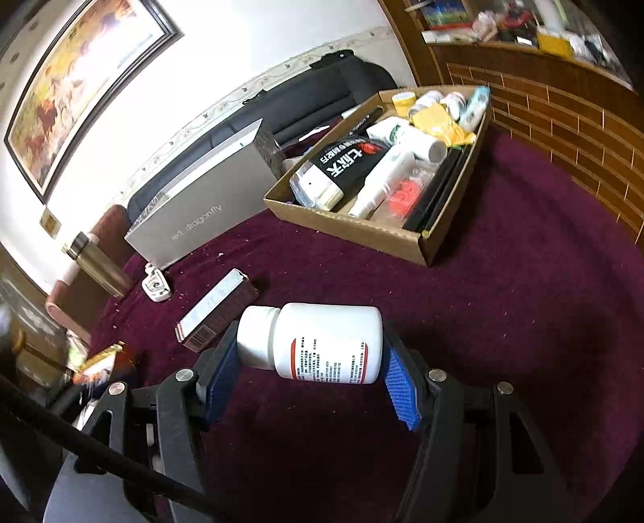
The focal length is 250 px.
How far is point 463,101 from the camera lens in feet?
0.779

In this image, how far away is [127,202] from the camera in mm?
1495

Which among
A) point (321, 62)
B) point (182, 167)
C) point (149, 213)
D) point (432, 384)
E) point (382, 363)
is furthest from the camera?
point (182, 167)

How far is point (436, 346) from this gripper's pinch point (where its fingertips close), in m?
0.080

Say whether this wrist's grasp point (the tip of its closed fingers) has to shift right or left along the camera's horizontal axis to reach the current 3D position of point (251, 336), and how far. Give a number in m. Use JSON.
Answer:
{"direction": "left", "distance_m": 0.025}

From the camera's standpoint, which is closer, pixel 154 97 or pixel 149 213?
pixel 149 213

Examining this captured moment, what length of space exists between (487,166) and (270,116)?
123.5cm

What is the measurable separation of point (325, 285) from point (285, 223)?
0.125 metres

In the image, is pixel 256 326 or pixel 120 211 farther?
pixel 120 211

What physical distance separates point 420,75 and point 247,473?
1629 millimetres

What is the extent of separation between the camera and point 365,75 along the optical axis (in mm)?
1000

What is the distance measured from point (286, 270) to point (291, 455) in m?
0.170

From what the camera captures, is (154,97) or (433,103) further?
(154,97)

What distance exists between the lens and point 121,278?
0.459 metres

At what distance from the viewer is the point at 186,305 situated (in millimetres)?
299

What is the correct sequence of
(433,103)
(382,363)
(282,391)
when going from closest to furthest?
(382,363) < (282,391) < (433,103)

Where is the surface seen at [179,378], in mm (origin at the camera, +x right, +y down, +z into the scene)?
(-44, 38, 69)

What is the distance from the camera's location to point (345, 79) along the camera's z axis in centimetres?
103.8

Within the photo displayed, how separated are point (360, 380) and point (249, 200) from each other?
29.8 centimetres

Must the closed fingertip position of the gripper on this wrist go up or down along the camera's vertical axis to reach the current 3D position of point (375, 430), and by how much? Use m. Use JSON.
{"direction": "down", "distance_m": 0.061}

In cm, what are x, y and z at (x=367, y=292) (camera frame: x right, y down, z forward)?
(4.4, 2.2, 18.6)

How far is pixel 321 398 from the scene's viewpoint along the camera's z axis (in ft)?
0.487

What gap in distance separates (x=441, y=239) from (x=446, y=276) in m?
0.029

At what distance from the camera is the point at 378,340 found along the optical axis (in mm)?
91

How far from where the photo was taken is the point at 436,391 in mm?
65

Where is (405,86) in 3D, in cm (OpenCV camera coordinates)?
(61.2, -113.0, 118.4)

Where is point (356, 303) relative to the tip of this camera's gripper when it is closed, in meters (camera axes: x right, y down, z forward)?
(0.034, -0.007, 0.056)
